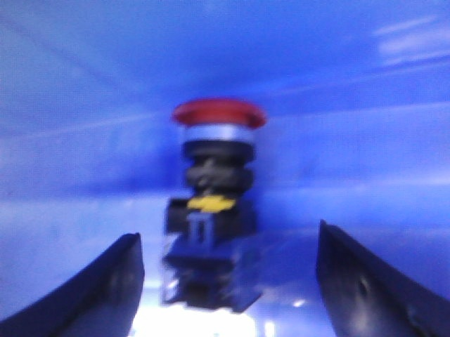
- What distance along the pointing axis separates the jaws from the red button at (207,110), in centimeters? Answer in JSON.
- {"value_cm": 3.1}
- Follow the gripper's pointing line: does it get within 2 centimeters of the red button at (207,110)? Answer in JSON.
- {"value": false}
